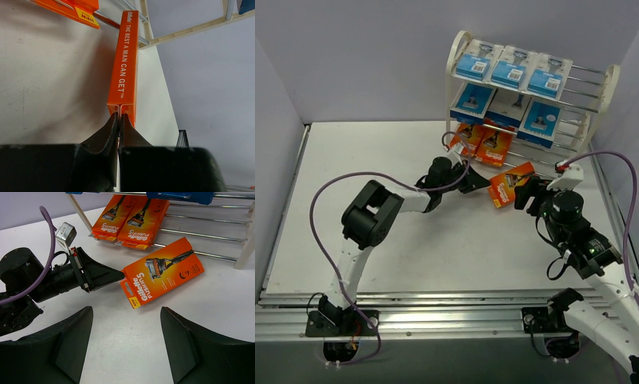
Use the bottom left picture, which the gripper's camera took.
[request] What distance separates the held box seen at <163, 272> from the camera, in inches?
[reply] 14.8
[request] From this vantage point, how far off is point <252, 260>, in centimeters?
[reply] 38.0
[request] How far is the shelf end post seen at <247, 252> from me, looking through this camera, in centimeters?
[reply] 32.8
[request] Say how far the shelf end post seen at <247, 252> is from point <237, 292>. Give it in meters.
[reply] 0.091
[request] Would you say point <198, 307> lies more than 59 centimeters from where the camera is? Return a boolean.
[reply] False
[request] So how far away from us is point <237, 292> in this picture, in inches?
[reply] 14.2
